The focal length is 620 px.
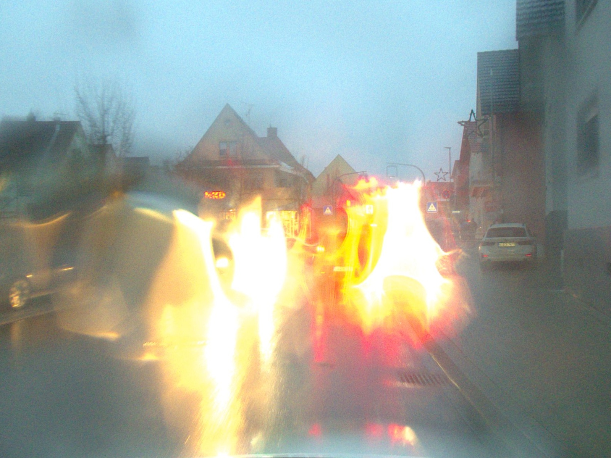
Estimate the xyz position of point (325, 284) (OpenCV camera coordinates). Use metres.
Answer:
(0.52, 1.37, 15.78)

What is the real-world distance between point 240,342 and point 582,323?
16.1ft

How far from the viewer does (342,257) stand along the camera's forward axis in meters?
15.8

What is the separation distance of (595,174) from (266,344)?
639 centimetres

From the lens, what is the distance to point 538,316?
31.8ft

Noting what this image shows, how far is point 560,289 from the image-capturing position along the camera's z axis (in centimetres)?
1379

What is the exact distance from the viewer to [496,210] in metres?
26.8

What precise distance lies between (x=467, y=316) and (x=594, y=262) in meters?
2.40

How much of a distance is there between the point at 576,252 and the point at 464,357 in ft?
20.1

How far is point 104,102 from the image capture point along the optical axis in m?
16.5

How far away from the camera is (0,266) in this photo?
440 inches

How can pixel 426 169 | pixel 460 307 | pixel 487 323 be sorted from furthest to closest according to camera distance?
pixel 426 169 → pixel 460 307 → pixel 487 323

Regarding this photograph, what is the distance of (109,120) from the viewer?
17.4 meters

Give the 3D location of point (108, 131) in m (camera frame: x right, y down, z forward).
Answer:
(-5.42, -2.56, 16.79)

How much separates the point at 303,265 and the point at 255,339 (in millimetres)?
7473

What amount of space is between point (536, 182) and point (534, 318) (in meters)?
23.0

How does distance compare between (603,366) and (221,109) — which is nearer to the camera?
(603,366)

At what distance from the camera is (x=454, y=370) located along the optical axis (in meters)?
6.77

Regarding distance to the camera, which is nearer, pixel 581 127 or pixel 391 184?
pixel 581 127

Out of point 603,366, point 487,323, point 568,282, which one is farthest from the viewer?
point 568,282

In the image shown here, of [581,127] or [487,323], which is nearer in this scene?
[487,323]

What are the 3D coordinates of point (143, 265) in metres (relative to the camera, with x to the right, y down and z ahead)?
(-4.99, 1.05, 18.80)

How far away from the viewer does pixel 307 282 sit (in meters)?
15.7
